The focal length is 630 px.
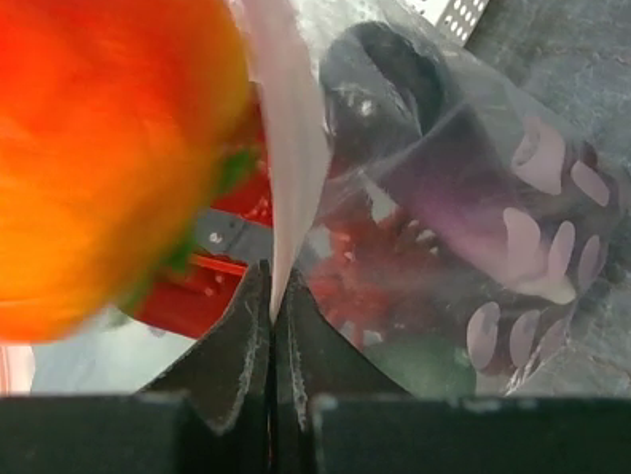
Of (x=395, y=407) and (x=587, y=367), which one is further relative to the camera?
(x=587, y=367)

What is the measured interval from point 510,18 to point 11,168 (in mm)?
416

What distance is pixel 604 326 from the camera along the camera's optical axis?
0.374 meters

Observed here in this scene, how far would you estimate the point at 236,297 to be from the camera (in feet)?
0.399

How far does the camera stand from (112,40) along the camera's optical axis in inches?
3.24

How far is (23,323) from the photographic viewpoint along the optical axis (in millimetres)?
86

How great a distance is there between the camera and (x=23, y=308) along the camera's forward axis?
8.4cm

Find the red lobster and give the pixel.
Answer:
[199, 281]

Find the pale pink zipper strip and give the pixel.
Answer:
(274,130)

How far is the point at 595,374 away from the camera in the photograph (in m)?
0.375

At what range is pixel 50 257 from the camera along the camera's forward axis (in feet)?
0.265

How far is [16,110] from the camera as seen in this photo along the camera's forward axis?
0.077 meters

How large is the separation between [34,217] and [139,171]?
1.5cm

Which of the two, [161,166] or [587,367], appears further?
[587,367]

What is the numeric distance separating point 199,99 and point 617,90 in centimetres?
36.0

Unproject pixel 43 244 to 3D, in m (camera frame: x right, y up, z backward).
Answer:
(-0.036, -0.001, -0.080)

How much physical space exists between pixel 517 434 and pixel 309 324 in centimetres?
7.3

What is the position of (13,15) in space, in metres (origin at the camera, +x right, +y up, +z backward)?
(-0.040, 0.029, -0.078)
